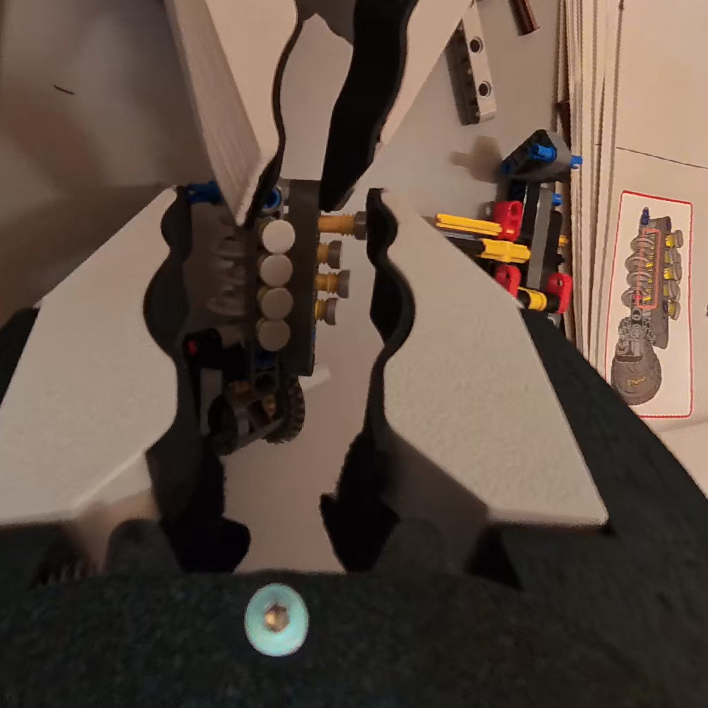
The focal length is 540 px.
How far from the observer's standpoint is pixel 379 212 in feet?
0.393

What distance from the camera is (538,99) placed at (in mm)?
214

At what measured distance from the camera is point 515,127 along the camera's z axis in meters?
0.212

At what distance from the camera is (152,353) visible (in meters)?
0.081

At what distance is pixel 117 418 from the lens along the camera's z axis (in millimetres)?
73

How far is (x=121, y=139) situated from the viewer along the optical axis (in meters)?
0.143

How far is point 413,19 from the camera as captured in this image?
100mm
